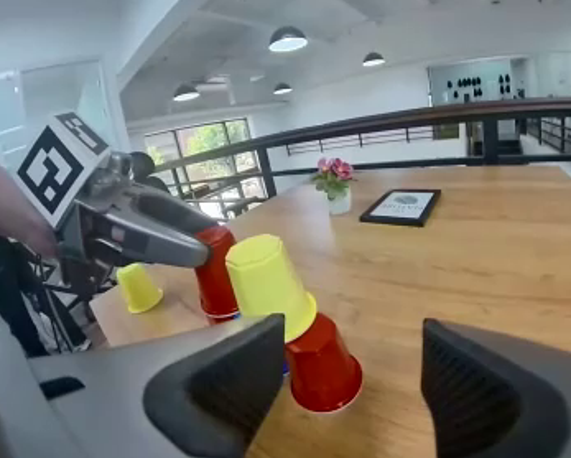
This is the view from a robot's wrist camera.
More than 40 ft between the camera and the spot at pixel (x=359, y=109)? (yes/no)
No.

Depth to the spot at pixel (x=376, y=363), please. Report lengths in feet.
Looks like 0.8 ft.

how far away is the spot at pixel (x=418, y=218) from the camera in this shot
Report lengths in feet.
Approximately 1.5 ft.

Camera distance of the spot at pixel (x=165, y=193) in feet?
Around 1.0 ft.

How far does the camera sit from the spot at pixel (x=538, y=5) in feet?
Estimated at 6.6 ft.

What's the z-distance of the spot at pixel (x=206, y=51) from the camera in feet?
15.3 ft or so.

